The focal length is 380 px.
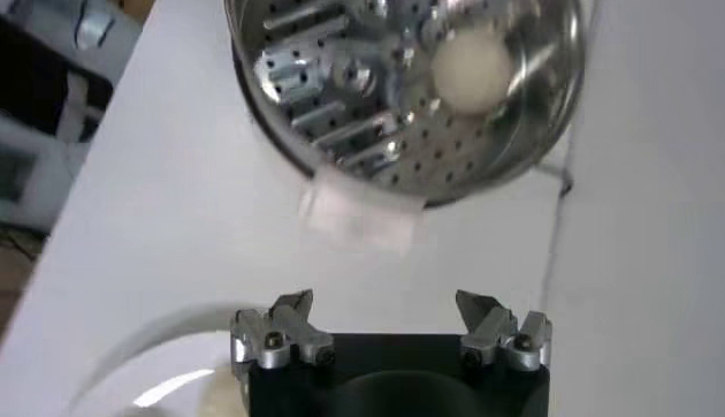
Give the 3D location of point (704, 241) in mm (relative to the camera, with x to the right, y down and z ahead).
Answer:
(515, 49, 554)

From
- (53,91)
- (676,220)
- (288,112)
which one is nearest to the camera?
(288,112)

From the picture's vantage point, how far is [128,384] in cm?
37.2

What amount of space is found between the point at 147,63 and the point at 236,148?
0.141m

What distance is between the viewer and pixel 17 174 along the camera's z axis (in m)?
0.823

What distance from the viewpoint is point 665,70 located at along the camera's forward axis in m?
0.583

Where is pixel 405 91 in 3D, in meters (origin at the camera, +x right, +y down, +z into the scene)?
(0.040, -0.107, 0.344)

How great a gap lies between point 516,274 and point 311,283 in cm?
26.6

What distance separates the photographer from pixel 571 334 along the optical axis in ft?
1.614

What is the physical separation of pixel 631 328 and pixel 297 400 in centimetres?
55.6

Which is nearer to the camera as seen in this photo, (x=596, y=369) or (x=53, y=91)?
(x=596, y=369)

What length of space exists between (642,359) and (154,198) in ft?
2.162

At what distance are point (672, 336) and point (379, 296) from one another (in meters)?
0.430

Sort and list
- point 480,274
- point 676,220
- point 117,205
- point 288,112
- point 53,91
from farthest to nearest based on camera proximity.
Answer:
point 53,91, point 676,220, point 480,274, point 117,205, point 288,112

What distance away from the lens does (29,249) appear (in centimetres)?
88.2

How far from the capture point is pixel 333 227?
1.491ft

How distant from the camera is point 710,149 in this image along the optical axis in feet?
1.900

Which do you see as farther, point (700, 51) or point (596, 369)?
point (700, 51)

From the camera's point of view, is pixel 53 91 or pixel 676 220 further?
pixel 53 91

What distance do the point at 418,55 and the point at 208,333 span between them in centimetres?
34.8

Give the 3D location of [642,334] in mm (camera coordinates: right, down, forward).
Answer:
(388, 175, 511)

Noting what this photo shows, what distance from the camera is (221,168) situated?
44.0 cm

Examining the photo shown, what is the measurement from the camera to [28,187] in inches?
32.52
